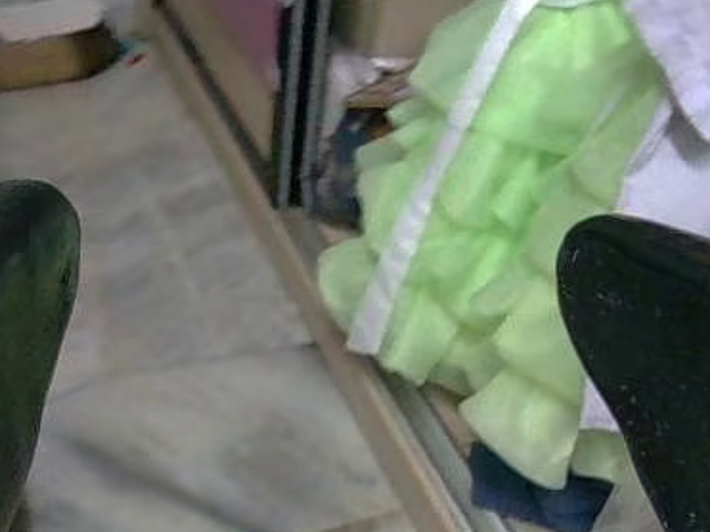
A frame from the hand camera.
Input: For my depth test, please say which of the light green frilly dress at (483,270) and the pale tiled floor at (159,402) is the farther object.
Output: The pale tiled floor is more distant.
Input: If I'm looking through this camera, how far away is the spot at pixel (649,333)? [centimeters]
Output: The camera is 8.7 centimeters from the spot at pixel (649,333).
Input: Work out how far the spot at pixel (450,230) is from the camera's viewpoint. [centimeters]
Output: The spot at pixel (450,230) sits about 75.9 centimeters away.
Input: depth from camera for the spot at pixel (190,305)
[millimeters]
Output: I'd say 1086 millimeters.
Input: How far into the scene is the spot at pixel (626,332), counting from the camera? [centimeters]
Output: About 9.2 centimeters.
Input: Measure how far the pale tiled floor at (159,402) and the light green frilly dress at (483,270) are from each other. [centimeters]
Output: Roughly 45.6 centimeters.
